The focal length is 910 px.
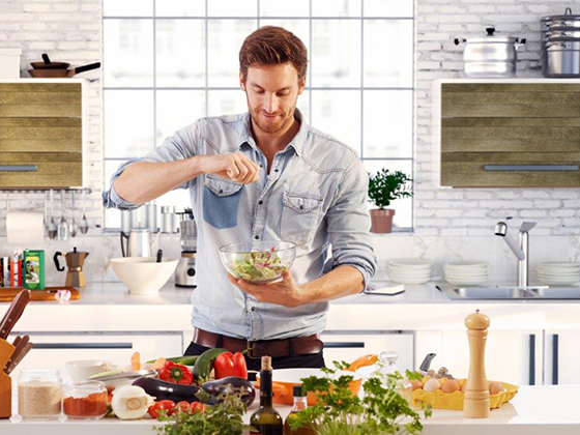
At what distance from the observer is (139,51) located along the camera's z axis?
6.10 meters

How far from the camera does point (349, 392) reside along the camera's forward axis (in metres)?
2.24

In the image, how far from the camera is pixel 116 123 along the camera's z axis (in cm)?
611

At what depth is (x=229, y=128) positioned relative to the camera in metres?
3.41

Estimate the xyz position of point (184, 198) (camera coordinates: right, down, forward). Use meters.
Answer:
(-0.71, -0.13, 6.14)

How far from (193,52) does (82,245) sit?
1.48 metres

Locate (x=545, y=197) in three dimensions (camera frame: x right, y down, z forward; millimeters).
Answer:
(1698, -134, 6061)

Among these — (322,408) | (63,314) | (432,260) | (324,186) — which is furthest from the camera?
(432,260)

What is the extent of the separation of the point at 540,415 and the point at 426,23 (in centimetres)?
379

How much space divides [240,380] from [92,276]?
352 centimetres

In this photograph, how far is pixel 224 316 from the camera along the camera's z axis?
10.8ft

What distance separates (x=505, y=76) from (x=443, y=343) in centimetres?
171

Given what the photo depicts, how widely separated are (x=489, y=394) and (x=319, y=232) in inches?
38.6

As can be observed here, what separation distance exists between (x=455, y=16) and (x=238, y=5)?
1430 millimetres

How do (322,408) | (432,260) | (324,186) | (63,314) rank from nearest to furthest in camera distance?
1. (322,408)
2. (324,186)
3. (63,314)
4. (432,260)

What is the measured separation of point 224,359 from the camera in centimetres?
283

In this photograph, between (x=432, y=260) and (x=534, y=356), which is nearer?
(x=534, y=356)

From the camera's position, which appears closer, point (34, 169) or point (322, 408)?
point (322, 408)

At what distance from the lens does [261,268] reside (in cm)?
273

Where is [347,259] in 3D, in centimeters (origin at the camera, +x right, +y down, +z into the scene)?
(20, 15, 324)

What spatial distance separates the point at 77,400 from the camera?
254cm

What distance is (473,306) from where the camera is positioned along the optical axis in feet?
16.8

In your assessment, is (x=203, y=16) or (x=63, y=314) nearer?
(x=63, y=314)
